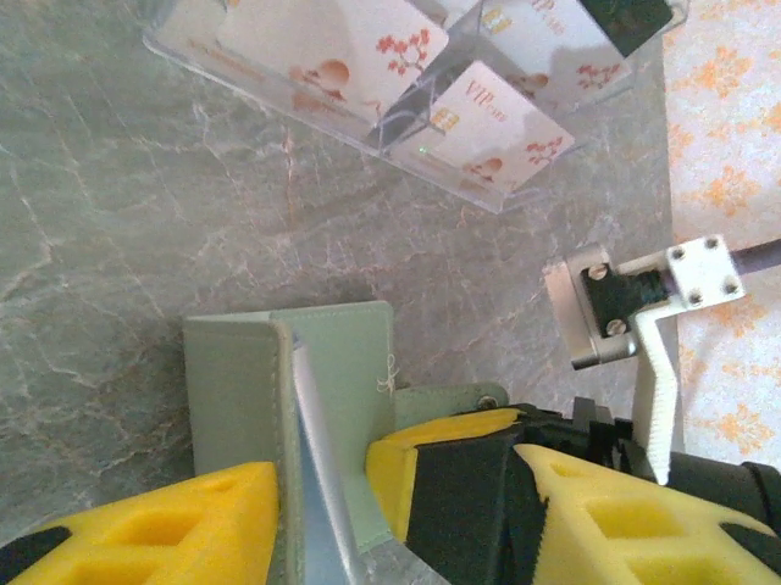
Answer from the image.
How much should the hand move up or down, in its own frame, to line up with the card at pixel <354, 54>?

Up: 7.5 cm.

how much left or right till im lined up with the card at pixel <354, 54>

Left: 1.4 cm.

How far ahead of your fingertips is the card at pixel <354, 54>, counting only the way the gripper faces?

12.1 cm.

